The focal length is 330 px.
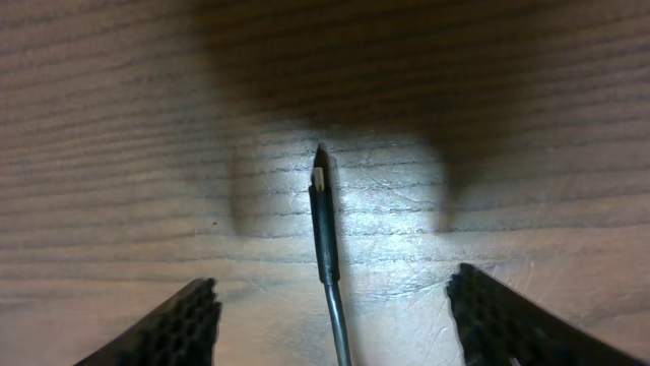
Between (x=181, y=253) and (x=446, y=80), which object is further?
(x=181, y=253)

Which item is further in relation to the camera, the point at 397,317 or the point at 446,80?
the point at 397,317

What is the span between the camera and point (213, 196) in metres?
0.106

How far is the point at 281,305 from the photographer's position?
128mm

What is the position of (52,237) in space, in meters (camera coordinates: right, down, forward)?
(-0.101, 0.021, 0.122)

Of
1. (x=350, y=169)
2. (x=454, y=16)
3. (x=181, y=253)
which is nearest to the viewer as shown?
(x=454, y=16)

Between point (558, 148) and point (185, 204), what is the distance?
0.368 ft

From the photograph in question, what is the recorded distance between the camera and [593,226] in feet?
0.322

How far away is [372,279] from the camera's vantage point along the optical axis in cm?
11.7

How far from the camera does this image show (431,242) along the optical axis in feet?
0.351

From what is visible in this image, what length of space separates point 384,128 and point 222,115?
0.045m

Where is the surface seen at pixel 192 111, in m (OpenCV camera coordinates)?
(-0.037, -0.020, 0.093)

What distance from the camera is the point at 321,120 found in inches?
3.59

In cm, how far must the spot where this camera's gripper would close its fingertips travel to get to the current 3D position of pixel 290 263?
2.5

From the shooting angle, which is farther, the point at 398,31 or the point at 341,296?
the point at 341,296

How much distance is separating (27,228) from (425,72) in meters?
0.148

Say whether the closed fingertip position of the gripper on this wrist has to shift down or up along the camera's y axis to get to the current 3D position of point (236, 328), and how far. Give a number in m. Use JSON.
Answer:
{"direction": "down", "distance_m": 0.027}

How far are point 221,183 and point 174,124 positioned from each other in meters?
0.022

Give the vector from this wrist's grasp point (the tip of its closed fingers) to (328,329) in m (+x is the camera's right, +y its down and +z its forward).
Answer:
(0.003, 0.025, 0.037)

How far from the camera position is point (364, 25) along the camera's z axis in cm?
7.9

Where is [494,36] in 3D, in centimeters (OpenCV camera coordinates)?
(4.1, -3.4, 7.7)

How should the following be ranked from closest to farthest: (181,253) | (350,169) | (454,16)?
(454,16), (350,169), (181,253)

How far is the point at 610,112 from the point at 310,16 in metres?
0.079

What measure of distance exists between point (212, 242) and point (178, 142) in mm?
38

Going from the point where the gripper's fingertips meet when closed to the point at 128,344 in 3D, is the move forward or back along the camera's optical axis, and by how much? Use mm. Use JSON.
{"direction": "back", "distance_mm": 31}

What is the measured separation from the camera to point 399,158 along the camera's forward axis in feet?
0.308

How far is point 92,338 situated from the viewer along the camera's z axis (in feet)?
0.497
